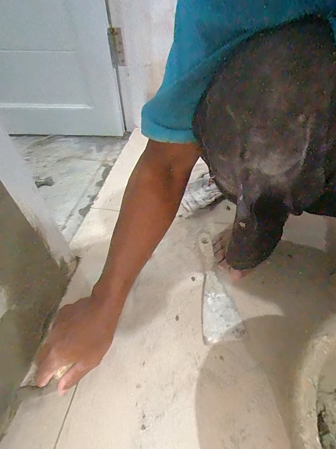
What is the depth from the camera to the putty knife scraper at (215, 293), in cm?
44.0
